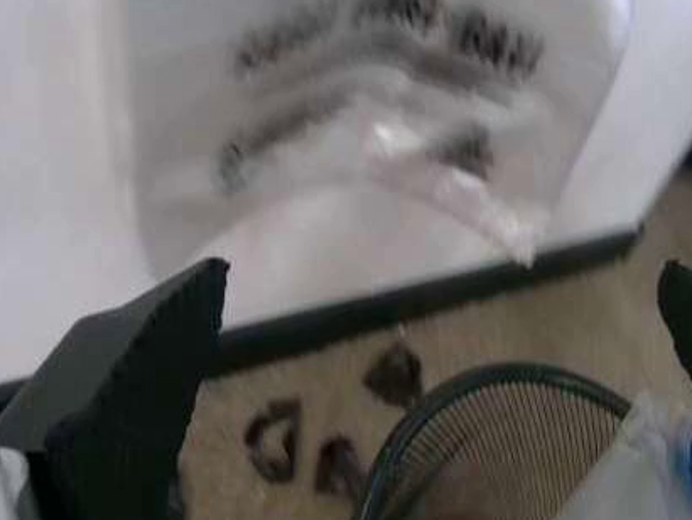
Prompt: Verify: the point at <564, 326> has smaller depth from the camera than the point at <475, 120>.
A: Yes
B: No
Response: B

Prompt: Say how far the point at <392, 321> is from the point at <564, 326>.
A: 6 cm
B: 45 cm
C: 23 cm
D: 12 cm
Response: C

Prompt: Which is closer to where the photo was taken from, the point at <640, 345> or the point at <343, 225>?
A: the point at <640, 345>
B: the point at <343, 225>
Response: B

Prompt: How far back from the lens is the point at <336, 355>?
A: 27 cm
B: 56 cm
Response: B

